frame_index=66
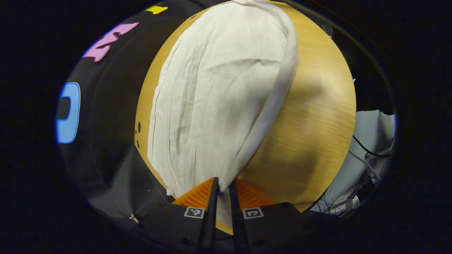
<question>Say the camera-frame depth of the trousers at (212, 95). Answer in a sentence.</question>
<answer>The trousers at (212, 95) sit about 16.1 cm away.</answer>
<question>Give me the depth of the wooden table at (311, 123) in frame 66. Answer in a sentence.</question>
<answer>It's roughly 9.4 cm from the lens.</answer>
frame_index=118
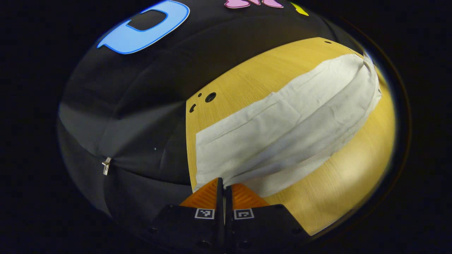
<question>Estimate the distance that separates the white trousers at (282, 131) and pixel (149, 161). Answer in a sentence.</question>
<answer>It comes to 57.9 cm.</answer>
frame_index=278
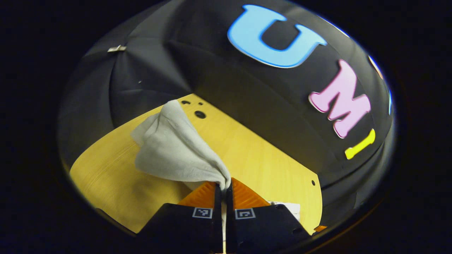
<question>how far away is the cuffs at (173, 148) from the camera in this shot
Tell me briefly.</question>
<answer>Depth: 13.6 cm.</answer>
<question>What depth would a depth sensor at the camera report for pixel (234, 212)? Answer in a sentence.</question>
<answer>The camera is 6.0 cm from pixel (234, 212).</answer>
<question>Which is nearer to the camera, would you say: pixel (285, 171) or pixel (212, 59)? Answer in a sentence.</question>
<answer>I'd say pixel (212, 59).</answer>
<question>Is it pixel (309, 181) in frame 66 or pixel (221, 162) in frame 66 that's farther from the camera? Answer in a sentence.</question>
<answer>The farther one is pixel (221, 162) in frame 66.</answer>
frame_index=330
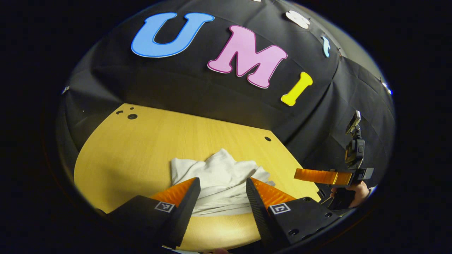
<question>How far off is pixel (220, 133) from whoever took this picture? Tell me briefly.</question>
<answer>57.7 cm from the camera.</answer>
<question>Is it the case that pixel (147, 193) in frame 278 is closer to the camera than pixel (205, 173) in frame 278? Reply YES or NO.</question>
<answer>NO</answer>
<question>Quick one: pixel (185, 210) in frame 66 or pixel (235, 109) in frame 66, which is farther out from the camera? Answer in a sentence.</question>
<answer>Pixel (235, 109) in frame 66 is the farther one.</answer>
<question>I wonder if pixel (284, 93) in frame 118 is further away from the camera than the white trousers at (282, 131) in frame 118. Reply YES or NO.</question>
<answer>YES</answer>
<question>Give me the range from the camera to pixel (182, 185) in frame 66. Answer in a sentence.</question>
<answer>Pixel (182, 185) in frame 66 sits about 20.1 cm away.</answer>
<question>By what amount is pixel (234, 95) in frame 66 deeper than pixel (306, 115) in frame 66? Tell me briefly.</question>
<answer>4.3 cm, approximately.</answer>
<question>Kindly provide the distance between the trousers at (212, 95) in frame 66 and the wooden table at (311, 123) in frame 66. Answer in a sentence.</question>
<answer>It comes to 13.8 cm.</answer>
